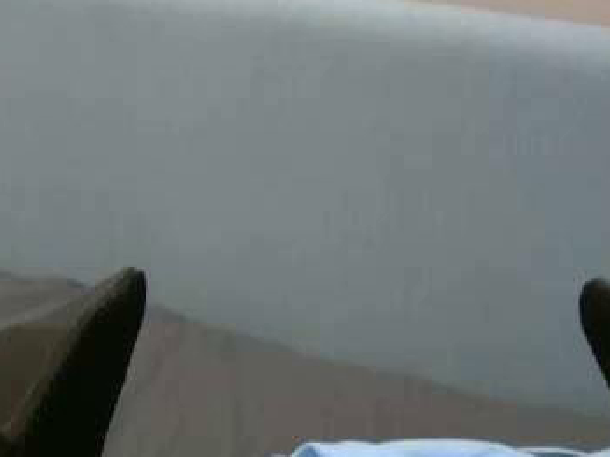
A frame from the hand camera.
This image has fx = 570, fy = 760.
Q1. How far does pixel (512, 283) lie from the point of view of this shot?
A1. 75.4 centimetres

Q2. For this image, determine the depth of pixel (262, 129).
A2. 79.9 centimetres

Q3. What is the depth value of pixel (443, 181)?
A3. 75.7 centimetres

Q4. What depth does the camera see pixel (405, 283) at?
A4. 78.4 centimetres

